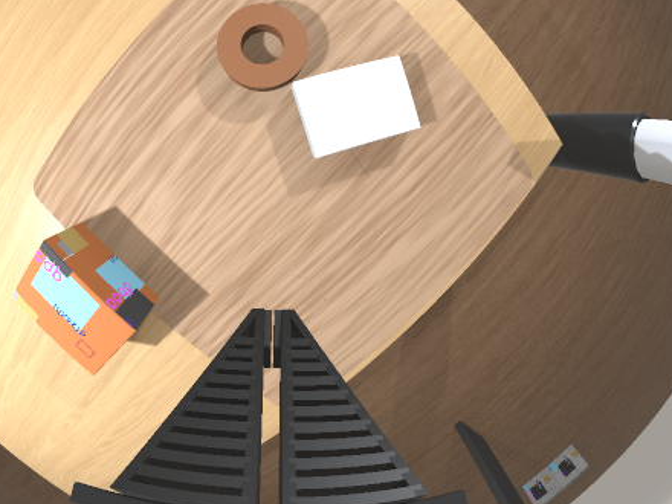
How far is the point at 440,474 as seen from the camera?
1.55 meters

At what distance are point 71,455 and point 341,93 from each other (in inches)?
22.40

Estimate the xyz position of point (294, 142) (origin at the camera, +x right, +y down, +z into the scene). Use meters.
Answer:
(-0.031, -0.084, 0.255)

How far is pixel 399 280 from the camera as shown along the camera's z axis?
30.9 centimetres

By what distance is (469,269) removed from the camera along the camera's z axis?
1145 mm

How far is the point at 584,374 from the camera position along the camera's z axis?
5.082ft

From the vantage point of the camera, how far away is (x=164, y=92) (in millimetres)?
223

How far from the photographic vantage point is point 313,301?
0.30 meters

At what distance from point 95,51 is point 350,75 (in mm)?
214

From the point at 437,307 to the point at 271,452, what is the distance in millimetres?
900

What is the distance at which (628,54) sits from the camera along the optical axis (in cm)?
102.7

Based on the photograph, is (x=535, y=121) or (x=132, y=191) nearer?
(x=132, y=191)

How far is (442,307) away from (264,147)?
105.4 cm

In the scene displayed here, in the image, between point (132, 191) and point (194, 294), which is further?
point (194, 294)

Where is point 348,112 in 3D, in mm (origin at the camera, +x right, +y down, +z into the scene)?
(12, -100, 233)

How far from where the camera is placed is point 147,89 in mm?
219
